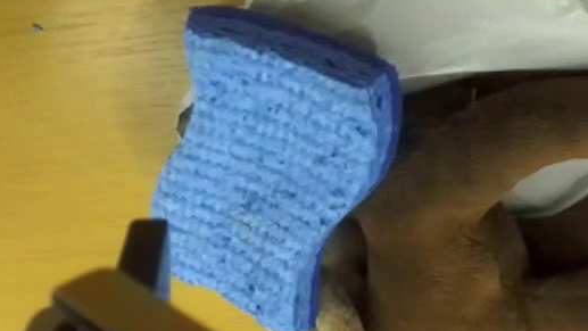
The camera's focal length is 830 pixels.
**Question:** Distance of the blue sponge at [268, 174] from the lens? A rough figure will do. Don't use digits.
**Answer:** Two hundred sixty-four millimetres.

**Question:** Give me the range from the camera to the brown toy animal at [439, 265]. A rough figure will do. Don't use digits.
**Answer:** Two hundred eighty-one millimetres.

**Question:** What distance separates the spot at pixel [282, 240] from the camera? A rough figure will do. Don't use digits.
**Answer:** Two hundred seventy-one millimetres.

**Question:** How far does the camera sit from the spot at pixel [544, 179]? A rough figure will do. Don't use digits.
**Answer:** Two hundred eighty-eight millimetres.

